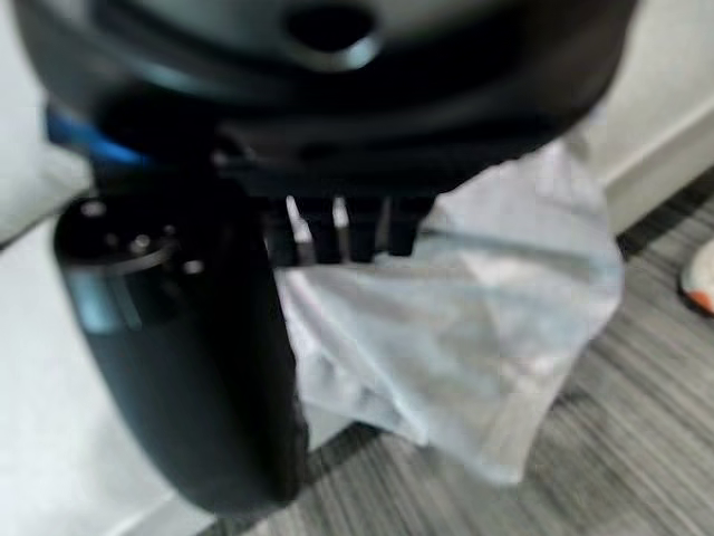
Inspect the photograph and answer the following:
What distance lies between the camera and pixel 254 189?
6.4 cm

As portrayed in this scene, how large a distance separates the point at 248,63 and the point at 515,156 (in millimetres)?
46

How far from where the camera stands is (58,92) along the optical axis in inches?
1.84

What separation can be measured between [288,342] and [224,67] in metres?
0.053

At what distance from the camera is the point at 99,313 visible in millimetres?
47

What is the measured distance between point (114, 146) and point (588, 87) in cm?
7.3

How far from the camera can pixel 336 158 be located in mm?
55

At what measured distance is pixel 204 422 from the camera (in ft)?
0.206

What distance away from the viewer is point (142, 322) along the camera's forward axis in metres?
0.048

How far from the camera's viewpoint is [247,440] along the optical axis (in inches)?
2.75

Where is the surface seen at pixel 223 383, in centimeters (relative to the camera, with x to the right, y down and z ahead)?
(-2.3, 1.8, 6.0)

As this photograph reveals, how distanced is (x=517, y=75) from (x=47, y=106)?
68 millimetres

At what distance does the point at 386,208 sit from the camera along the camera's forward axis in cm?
10.8

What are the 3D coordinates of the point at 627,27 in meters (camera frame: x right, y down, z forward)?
(0.041, -0.038, 0.050)

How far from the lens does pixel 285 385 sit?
7.4cm

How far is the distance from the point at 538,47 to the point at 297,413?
0.084 m

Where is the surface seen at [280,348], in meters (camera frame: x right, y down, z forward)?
(-0.016, 0.015, 0.071)
